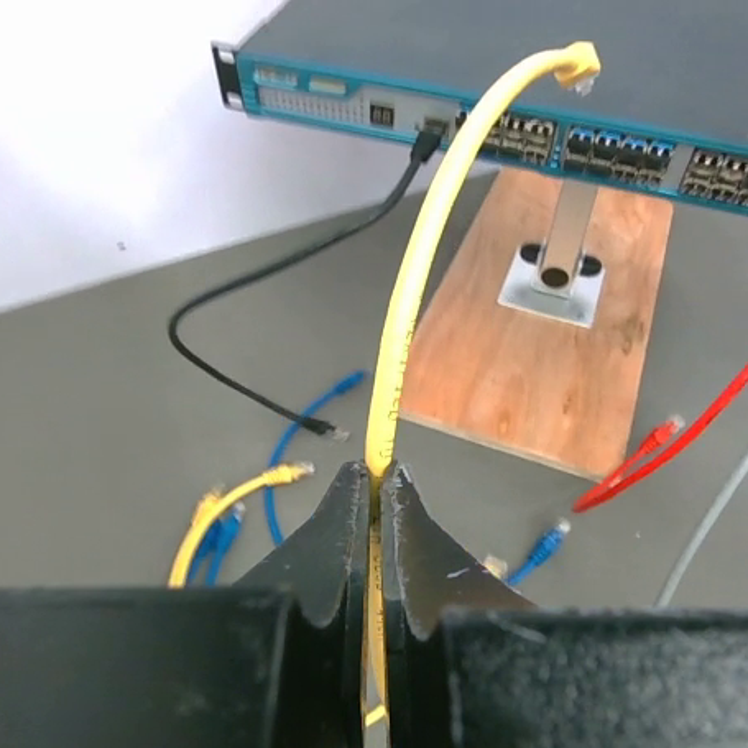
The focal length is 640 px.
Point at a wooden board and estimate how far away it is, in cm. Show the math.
Position in the image: (536, 387)
Edges: (434, 298), (647, 343)
Span in pixels = √((647 − 434)² + (343 − 298)²) = 218 px
True span ≈ 22.0 cm
Distance = focal length × true span / span in pixels = 640 × 22.0 / 218 = 64.6 cm
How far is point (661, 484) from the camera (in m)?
0.554
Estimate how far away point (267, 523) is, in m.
0.531
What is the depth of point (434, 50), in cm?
39.9
